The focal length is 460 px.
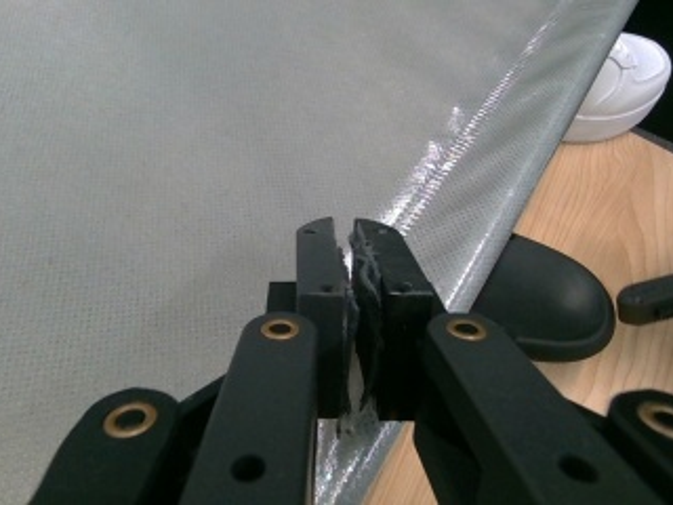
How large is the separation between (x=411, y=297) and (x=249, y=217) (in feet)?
0.320

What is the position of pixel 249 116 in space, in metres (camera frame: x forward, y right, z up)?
(0.180, -0.035, 0.054)

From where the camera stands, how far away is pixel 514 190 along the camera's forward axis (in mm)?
140

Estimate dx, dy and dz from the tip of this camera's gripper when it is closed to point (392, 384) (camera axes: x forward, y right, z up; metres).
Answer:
(-0.027, 0.010, -0.017)

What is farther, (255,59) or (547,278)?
(547,278)

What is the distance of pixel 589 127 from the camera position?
44.5 centimetres

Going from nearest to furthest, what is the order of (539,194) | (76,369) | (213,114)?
1. (76,369)
2. (213,114)
3. (539,194)

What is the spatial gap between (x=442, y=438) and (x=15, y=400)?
11.3cm

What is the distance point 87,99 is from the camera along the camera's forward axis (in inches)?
6.64

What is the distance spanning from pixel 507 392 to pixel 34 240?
0.150 meters

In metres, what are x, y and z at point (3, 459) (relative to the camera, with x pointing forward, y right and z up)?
(0.111, -0.087, -0.054)

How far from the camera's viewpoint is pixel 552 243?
1.282 feet

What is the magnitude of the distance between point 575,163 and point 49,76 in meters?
0.437

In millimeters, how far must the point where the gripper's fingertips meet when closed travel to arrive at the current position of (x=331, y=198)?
62

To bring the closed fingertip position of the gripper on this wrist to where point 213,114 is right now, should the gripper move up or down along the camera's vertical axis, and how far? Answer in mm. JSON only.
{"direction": "up", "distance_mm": 62}

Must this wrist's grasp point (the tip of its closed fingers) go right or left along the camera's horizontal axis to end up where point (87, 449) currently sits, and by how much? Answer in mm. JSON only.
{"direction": "left", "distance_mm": 30}

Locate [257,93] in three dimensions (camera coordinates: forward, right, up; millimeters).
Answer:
(184, -32, 65)

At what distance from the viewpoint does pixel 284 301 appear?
3.60 inches

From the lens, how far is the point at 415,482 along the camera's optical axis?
27.4 cm

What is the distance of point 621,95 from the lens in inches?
17.26

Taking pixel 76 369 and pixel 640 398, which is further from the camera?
pixel 76 369

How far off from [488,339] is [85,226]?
0.448 feet

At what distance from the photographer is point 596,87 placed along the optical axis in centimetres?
42.8

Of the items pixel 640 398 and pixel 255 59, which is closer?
pixel 640 398

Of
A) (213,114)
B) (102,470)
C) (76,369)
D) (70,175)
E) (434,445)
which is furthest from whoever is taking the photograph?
(213,114)

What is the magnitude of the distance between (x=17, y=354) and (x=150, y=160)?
7.9cm

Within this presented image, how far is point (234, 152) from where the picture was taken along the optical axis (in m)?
0.175
